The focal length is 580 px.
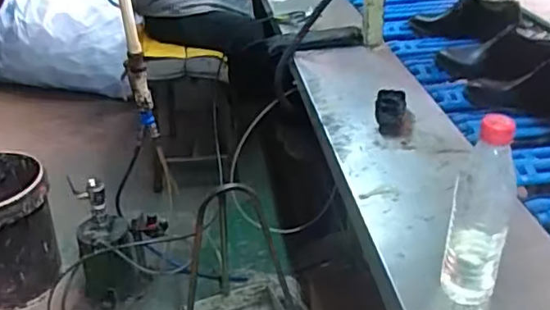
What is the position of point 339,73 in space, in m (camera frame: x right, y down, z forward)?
(0.149, -0.188, 1.324)

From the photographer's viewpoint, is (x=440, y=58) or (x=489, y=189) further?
(x=440, y=58)

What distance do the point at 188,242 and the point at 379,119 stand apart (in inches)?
42.18

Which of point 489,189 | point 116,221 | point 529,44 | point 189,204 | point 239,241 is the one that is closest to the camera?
point 489,189

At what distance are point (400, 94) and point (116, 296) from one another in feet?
3.730

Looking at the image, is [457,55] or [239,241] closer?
[457,55]

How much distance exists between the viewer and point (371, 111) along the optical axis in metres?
1.114

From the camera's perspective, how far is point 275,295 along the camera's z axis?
1769mm

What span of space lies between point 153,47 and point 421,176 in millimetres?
1533

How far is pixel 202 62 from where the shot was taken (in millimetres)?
2173

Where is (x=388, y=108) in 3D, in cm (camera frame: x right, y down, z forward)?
(22.1, -9.0, 111.2)

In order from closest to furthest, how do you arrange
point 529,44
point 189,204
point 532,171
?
point 532,171, point 529,44, point 189,204

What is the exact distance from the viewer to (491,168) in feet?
1.953

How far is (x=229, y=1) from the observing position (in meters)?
2.390

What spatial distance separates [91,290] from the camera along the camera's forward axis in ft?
6.074

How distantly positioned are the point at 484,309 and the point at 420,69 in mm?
880

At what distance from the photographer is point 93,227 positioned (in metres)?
1.781

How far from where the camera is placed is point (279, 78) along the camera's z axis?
1.505 metres

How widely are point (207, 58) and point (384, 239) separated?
1.496 metres

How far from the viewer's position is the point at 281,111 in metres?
1.612

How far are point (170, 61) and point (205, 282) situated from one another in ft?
2.722

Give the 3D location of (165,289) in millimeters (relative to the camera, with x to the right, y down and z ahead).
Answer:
(-350, 428, 1838)
